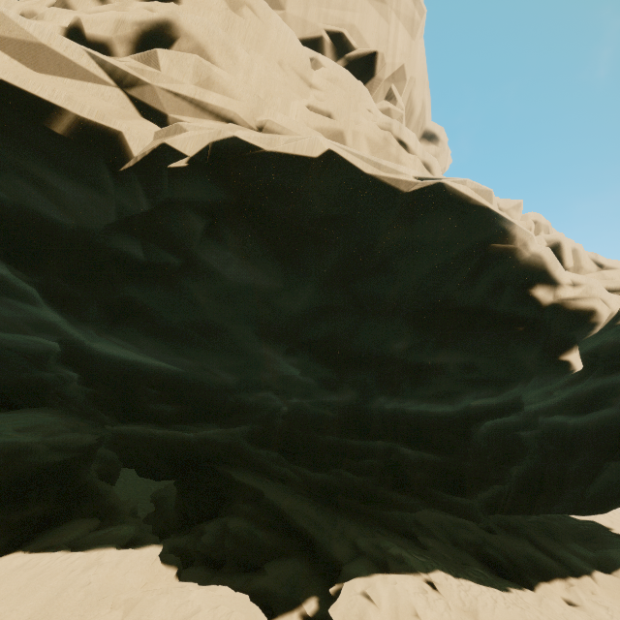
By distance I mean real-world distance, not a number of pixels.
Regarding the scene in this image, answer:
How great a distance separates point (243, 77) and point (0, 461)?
9.41 metres

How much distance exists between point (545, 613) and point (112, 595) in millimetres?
10113

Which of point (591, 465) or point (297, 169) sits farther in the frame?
point (591, 465)

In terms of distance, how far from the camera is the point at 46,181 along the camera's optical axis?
486cm

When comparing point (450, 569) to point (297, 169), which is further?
point (450, 569)

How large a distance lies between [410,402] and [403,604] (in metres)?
4.40

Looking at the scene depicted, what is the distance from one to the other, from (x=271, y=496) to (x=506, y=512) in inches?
353

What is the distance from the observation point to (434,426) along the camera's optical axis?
8.77m

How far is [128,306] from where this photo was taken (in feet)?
19.5

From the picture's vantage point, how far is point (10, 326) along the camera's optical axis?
8.16 metres

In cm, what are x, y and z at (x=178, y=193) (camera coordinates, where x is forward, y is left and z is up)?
(467, 198, 176)

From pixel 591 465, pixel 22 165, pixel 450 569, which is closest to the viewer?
pixel 22 165

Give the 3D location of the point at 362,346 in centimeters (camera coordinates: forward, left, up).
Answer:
(695, -118, -81)

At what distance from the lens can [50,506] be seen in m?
6.78

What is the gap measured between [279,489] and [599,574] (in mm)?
10992

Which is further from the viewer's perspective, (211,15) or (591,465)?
(591,465)

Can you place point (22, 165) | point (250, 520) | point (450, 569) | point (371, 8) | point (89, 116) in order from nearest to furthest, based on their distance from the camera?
point (89, 116), point (22, 165), point (450, 569), point (250, 520), point (371, 8)

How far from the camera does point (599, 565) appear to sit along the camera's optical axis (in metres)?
11.0

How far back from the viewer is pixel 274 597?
7.91m

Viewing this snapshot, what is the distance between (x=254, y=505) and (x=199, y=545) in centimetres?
200

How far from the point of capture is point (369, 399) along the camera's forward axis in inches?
320

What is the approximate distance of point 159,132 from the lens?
15.8ft

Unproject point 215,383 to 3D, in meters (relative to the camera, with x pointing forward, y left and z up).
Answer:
(9.15, 2.79, -2.16)
